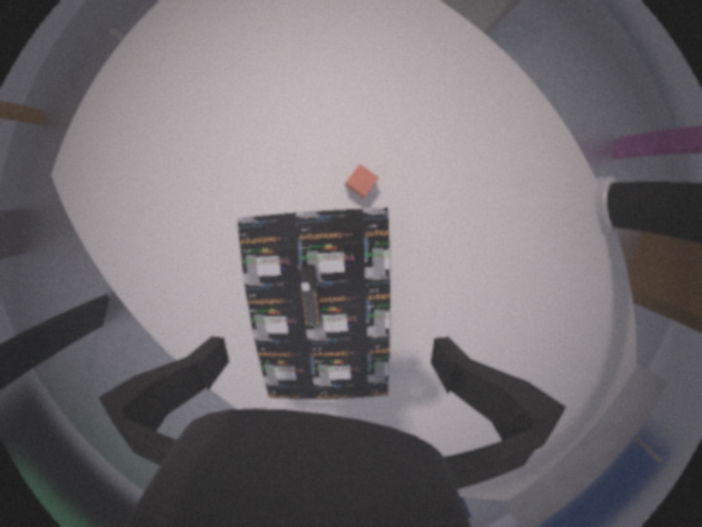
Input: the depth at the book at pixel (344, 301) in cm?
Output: 20.8
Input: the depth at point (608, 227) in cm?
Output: 22.2
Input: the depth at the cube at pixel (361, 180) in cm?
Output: 20.1
